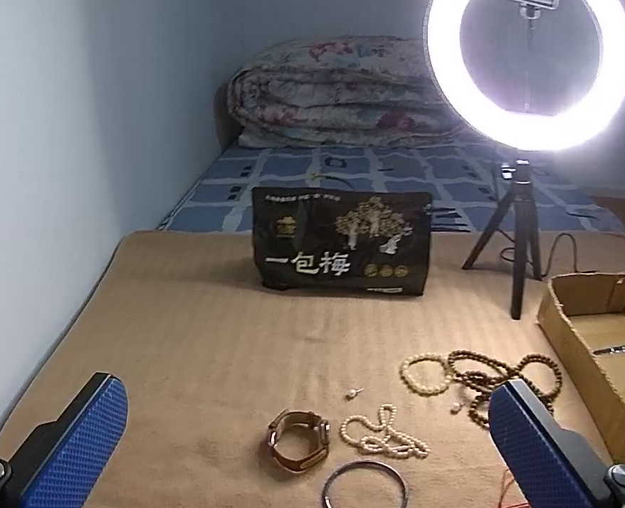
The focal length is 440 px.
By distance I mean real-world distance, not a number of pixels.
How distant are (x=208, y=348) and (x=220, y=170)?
734 mm

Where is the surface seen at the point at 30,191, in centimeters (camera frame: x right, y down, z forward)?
(-34.3, -7.7, 45.2)

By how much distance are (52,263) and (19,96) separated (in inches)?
8.68

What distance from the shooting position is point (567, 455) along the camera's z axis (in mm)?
71

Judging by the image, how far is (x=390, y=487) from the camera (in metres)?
0.334

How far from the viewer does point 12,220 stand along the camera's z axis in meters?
0.422

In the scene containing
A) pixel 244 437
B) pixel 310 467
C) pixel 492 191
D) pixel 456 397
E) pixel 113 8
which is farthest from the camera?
pixel 492 191

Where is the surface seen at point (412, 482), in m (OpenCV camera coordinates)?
(0.087, 0.197, 0.336)

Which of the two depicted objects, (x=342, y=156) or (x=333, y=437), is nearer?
(x=333, y=437)

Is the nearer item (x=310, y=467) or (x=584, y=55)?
(x=310, y=467)

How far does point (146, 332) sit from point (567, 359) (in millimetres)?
508

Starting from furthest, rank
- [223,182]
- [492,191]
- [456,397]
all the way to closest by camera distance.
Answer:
[223,182] → [492,191] → [456,397]

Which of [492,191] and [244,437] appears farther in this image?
[492,191]

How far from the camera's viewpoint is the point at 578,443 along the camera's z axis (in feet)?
0.245

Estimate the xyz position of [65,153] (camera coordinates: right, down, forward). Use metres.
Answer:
(-0.338, -0.139, 0.523)

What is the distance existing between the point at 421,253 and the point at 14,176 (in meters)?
0.514

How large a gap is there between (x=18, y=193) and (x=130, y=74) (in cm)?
36.1

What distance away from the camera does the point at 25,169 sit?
0.440 meters

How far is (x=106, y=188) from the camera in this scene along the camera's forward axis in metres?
0.645

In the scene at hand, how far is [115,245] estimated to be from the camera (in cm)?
68.3

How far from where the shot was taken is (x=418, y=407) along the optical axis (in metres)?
0.415

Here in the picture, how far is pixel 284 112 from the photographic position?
48.48 inches

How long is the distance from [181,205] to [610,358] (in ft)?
2.804
